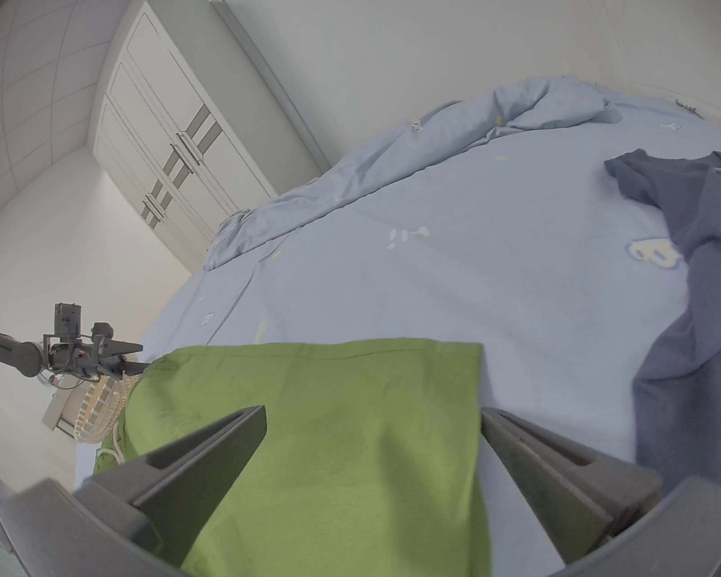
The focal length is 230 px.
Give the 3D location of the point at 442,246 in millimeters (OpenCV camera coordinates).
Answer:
(76, -40, 208)

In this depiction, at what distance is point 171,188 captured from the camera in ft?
4.260

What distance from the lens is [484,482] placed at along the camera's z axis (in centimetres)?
7.2

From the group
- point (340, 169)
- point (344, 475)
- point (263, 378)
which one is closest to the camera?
point (344, 475)

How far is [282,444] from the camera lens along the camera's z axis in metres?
0.128

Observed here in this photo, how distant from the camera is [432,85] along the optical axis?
38.52 inches

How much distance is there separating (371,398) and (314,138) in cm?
165.7

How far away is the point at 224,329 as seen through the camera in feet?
1.058

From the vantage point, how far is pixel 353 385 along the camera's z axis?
14.0 centimetres

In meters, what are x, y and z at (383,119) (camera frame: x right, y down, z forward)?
(0.131, -0.983, 1.188)

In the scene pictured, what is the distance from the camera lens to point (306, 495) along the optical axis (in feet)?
0.315

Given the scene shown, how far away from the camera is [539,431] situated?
55 millimetres

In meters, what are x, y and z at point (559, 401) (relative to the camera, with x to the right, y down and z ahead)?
(0.091, 0.051, 0.079)

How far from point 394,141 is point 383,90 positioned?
98.7 centimetres

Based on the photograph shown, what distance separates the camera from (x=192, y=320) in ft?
1.519

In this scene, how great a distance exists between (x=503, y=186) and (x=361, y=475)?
302 mm

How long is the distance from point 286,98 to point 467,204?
158.6cm

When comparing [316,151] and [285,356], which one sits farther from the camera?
[316,151]

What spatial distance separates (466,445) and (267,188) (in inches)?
53.09

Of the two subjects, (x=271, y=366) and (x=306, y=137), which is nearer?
(x=271, y=366)

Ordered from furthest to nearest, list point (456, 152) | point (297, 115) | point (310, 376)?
point (297, 115) → point (456, 152) → point (310, 376)

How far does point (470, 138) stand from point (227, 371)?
1.822 ft
